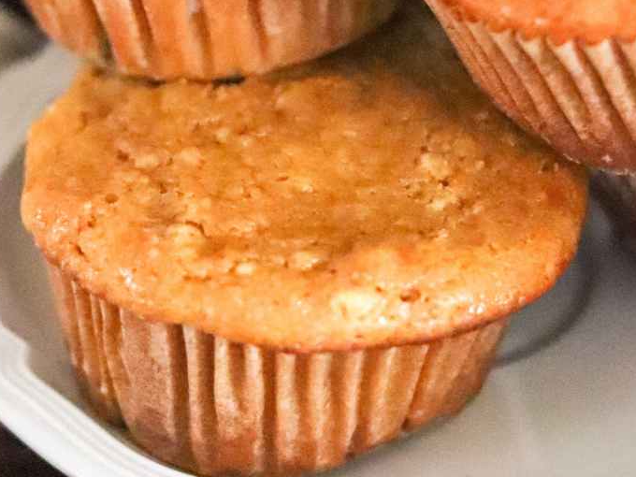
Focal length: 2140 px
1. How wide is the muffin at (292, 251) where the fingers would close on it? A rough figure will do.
approx. 7 cm
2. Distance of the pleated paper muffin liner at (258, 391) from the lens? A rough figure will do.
approx. 27 cm
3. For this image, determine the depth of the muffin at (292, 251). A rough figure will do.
approx. 26 cm
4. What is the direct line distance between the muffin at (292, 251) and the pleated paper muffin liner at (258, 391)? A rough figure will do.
approx. 2 cm
